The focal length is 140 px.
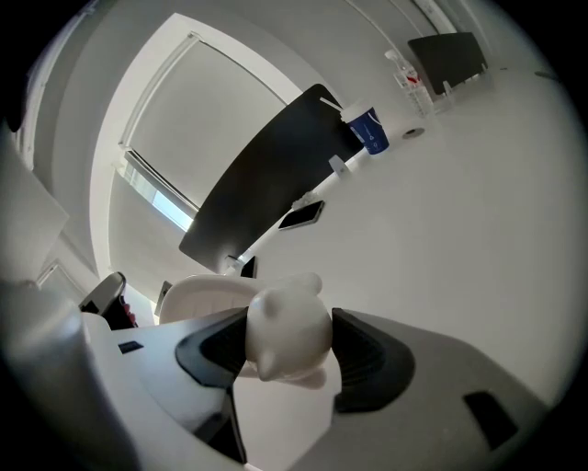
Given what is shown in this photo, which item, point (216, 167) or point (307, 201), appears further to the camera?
point (216, 167)

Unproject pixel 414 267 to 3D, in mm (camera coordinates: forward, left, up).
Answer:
(126, -137, -34)

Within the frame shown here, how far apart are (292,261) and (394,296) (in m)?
0.21

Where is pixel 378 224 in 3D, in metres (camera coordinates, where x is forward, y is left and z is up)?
(0.198, -0.133, 0.021)

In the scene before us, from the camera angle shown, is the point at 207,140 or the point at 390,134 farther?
the point at 207,140

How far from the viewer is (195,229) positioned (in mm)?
468

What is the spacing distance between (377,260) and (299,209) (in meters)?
0.30

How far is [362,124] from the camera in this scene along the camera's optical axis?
0.839ft

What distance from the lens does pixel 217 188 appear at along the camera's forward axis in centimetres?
39.9

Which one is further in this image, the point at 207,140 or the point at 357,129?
the point at 207,140

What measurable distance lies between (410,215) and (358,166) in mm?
251

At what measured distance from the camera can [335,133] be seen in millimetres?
339

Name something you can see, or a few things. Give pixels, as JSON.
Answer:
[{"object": "white table", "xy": [478, 203]}]

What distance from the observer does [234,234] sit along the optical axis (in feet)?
1.64

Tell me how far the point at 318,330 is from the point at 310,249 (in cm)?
20.6

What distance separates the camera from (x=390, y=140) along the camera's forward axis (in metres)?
0.30

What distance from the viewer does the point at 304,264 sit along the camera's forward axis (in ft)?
0.88

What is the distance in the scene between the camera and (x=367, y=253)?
0.607 ft
